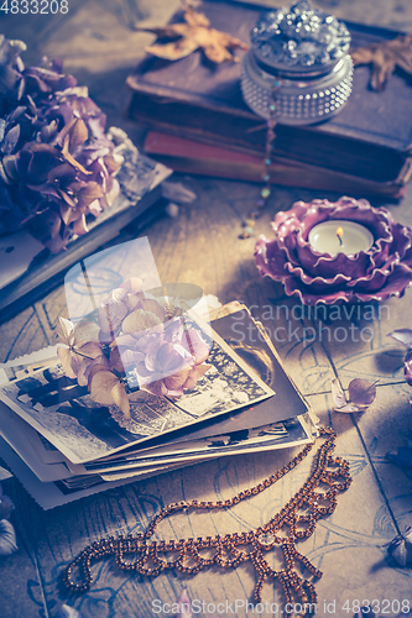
(1) Where along the depth axis is the dried maple leaf near (193, 40), counting from the camera in cm? A rough figure will do. Use a full sentence.
Solution: The estimated depth of the dried maple leaf near (193, 40) from the camera is 47 centimetres.
(2) Which is the far one, the gold jewelry chain near (230, 544) or the vintage book near (255, 168)? Use a full sentence.
Solution: Of the gold jewelry chain near (230, 544) and the vintage book near (255, 168), the more distant from the viewpoint is the vintage book.
(3) Please tell me whether the lit tea light candle near (340, 237) or the dried petal near (140, 321) is farther from the camera. Use a full sentence.
Solution: Ranking the lit tea light candle near (340, 237) and the dried petal near (140, 321) by depth, the farther comes out as the lit tea light candle.
